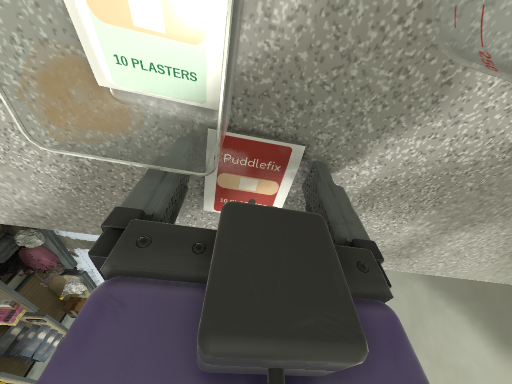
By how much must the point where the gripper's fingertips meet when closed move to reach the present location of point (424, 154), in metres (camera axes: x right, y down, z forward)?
(0.141, -0.009, 0.006)

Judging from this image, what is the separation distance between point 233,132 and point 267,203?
0.243 ft

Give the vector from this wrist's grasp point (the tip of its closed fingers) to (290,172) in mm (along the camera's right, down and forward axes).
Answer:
(31, 6, 7)

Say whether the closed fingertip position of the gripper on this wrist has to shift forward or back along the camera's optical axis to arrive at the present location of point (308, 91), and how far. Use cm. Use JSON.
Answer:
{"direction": "back", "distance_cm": 2.5}

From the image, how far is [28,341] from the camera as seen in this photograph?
1.858 meters

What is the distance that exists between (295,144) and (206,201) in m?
0.095

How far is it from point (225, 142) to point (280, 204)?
0.078 metres

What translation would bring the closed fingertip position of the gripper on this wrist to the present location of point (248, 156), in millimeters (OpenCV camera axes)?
(-3, -6, -3)

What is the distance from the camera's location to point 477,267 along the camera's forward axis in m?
0.282

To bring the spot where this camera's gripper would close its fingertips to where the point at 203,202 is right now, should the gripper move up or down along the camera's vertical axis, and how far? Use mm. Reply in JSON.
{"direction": "down", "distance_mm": 32}

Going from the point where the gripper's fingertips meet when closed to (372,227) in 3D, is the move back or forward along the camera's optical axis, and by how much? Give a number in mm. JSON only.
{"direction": "forward", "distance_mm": 68}

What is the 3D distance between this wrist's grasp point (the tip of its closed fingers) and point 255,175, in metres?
0.012

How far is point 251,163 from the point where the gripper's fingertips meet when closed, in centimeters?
0.2

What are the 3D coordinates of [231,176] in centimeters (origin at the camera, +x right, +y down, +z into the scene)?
(-2.1, -1.3, 16.6)

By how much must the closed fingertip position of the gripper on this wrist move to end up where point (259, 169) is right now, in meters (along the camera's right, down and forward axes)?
(0.006, 0.003, 0.005)

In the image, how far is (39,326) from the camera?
1.944 m

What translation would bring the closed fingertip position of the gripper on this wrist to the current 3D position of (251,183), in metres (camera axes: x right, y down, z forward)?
(-0.001, 0.014, 0.014)

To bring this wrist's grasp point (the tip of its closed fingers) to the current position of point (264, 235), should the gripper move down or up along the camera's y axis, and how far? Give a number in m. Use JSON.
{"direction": "down", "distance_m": 0.033}

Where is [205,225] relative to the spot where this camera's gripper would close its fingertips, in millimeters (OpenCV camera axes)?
(-54, 60, 67)

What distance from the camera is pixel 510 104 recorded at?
5.38 inches
